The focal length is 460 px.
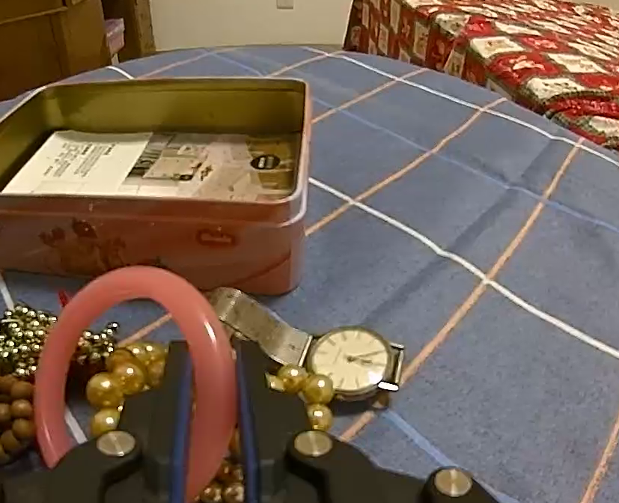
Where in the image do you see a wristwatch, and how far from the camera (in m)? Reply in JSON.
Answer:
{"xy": [353, 351], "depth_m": 0.171}

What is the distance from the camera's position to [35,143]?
285mm

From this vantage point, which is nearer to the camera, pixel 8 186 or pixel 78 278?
pixel 78 278

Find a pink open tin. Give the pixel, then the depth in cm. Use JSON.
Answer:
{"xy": [132, 239], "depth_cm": 18.6}

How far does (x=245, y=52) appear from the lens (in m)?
0.45

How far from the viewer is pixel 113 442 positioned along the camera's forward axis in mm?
73

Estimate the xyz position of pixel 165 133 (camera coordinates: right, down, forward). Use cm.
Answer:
(-10.4, -8.7, 31.5)

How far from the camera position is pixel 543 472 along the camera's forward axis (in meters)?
0.14

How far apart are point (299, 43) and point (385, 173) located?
2.20 m

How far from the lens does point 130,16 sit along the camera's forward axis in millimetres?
1662

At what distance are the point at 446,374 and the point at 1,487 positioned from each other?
157mm

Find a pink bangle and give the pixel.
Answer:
[132, 306]

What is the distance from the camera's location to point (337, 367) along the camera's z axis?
0.543 feet

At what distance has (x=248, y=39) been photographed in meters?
2.19

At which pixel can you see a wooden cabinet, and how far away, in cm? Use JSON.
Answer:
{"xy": [13, 29], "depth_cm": 92.9}

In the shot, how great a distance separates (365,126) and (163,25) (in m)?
2.16

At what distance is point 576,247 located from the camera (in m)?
0.23

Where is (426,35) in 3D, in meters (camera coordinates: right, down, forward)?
(0.256, -0.428, 0.841)

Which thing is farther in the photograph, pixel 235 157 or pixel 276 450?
pixel 235 157

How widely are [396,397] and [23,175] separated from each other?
26.6cm

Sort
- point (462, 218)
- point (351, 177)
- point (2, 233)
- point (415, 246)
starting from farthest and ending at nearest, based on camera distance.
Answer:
1. point (351, 177)
2. point (462, 218)
3. point (415, 246)
4. point (2, 233)
